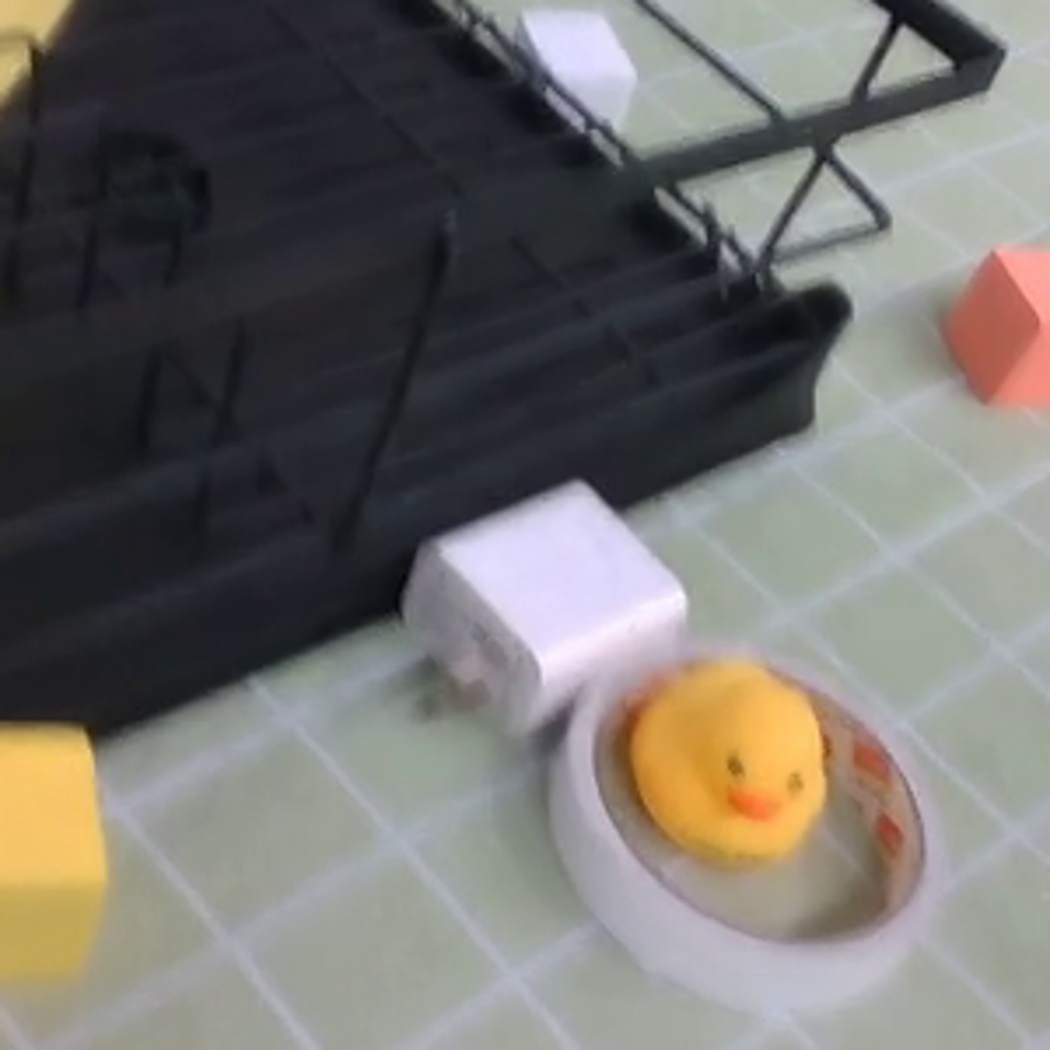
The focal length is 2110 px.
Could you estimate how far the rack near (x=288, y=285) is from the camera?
42.3 centimetres
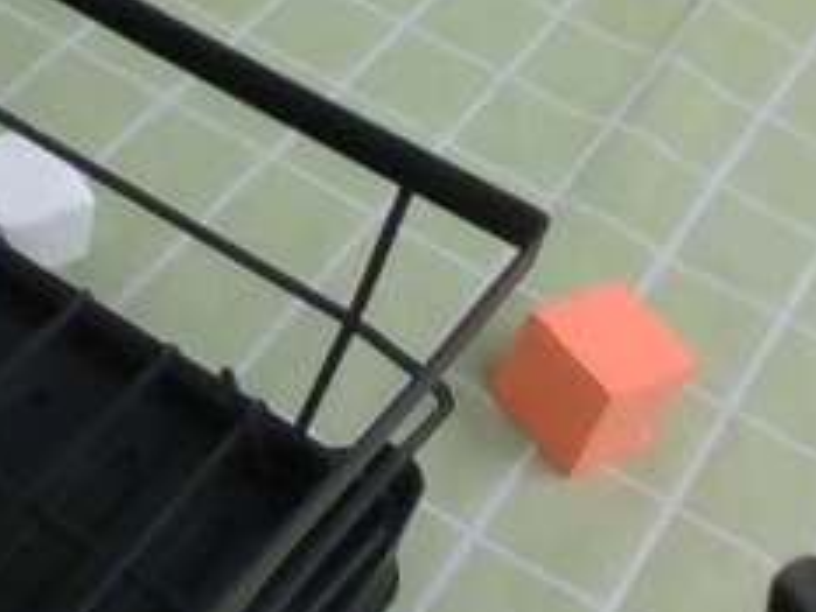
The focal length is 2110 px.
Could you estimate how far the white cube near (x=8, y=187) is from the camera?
60.8 centimetres
